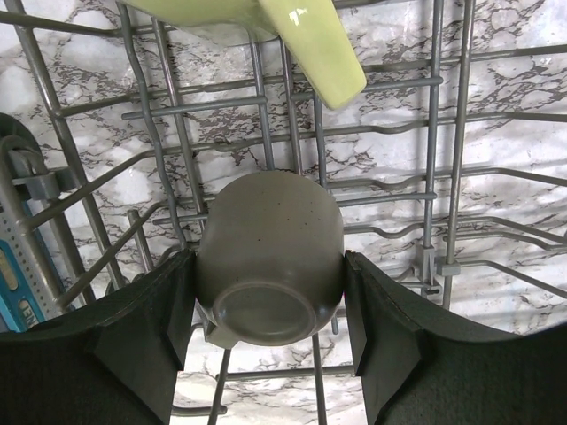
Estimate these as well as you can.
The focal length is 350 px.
Prompt: Would you say the spot at (x=276, y=115) is behind the spot at (x=321, y=31), depth-wise, from the camera's view? Reply YES or NO.
Response: YES

Prompt: I need to know which of the spot at (x=220, y=204) and the spot at (x=347, y=94) is farther from the camera.
Response: The spot at (x=220, y=204) is farther.

Prompt: dist the spot at (x=347, y=94) to the spot at (x=265, y=200)?
Response: Approximately 5 cm.

Prompt: So how far away from us is the spot at (x=159, y=130) in this picture?
Response: I'd estimate 18 cm.

Prompt: What's the depth of the spot at (x=332, y=181) in this frame?
Response: Approximately 19 cm.

Prompt: Looking at this photo, what's the depth of the spot at (x=265, y=200)?
Response: Looks like 13 cm.

